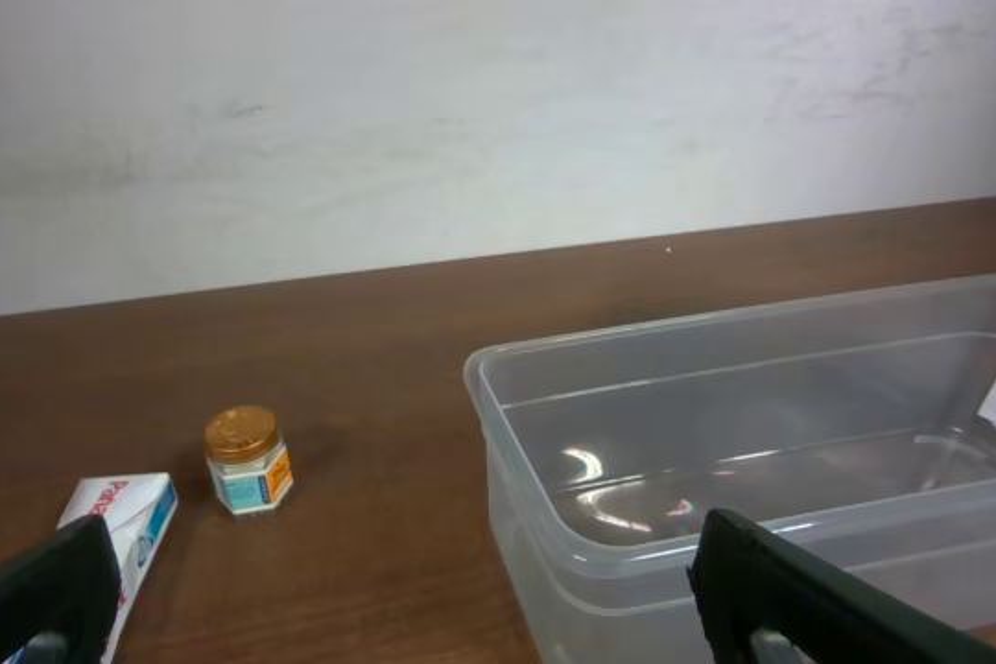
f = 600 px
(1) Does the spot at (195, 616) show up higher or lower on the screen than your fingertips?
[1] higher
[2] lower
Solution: [2]
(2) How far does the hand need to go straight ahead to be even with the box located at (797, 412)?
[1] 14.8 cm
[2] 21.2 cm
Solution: [2]
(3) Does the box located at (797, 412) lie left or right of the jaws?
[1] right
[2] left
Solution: [1]
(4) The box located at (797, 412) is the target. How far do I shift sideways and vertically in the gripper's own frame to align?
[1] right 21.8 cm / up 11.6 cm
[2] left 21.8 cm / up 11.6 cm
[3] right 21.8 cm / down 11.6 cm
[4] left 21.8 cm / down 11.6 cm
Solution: [3]
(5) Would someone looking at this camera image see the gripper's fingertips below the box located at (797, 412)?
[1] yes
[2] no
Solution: [1]
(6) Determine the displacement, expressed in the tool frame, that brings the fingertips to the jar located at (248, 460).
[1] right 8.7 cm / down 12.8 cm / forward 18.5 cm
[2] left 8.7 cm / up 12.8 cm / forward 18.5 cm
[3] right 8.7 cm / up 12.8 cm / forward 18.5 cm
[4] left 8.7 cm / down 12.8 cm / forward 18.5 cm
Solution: [4]
